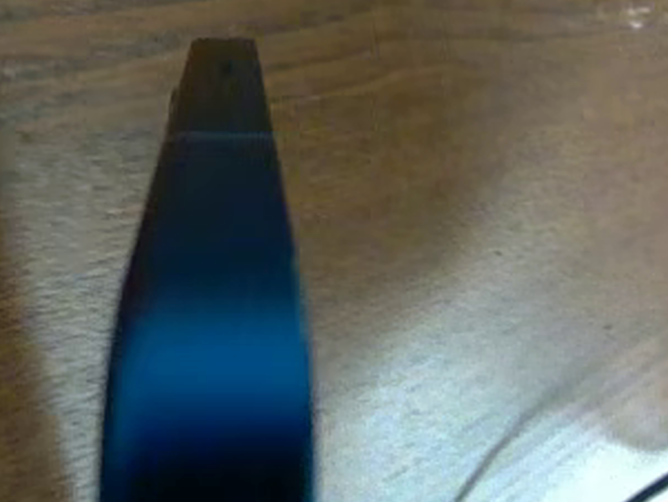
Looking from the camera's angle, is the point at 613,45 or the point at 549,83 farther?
the point at 613,45

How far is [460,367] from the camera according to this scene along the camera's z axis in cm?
22.7

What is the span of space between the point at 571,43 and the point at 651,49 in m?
0.053

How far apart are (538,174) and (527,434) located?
101 mm

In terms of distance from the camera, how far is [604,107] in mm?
246

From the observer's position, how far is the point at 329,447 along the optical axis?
191mm

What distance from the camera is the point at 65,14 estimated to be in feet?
0.362

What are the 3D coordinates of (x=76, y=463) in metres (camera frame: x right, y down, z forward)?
(-0.050, 0.041, 0.135)

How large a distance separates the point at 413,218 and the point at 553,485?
0.554ft

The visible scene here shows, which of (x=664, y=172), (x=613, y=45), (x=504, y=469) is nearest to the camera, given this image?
(x=613, y=45)

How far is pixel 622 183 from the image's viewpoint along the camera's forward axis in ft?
0.887

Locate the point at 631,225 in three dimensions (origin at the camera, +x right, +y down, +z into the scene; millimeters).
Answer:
(109, -9, 286)

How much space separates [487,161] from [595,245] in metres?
0.083

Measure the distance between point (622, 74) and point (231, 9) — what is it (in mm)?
161

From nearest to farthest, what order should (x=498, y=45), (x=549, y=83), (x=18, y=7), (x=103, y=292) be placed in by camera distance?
(x=18, y=7) → (x=103, y=292) → (x=498, y=45) → (x=549, y=83)

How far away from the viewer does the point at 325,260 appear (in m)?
0.170

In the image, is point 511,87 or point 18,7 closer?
point 18,7

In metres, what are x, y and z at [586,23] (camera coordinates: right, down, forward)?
(0.073, -0.067, 0.223)

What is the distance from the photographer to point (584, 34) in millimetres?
224

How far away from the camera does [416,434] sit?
220 millimetres

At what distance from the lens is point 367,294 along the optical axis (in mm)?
185

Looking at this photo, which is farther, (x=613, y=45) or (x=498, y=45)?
(x=613, y=45)

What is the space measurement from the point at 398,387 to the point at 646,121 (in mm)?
140
